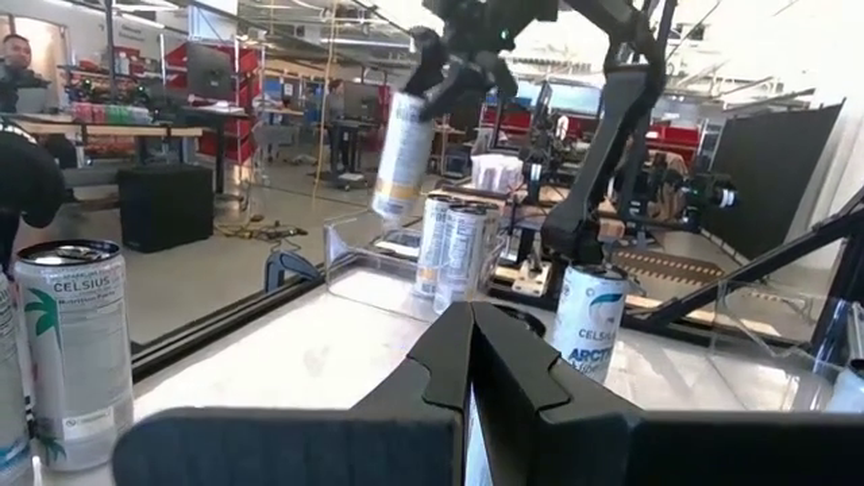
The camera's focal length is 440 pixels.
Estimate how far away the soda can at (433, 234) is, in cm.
64.2
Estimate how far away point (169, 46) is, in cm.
403.2
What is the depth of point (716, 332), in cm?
66.3
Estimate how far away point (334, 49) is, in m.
4.749
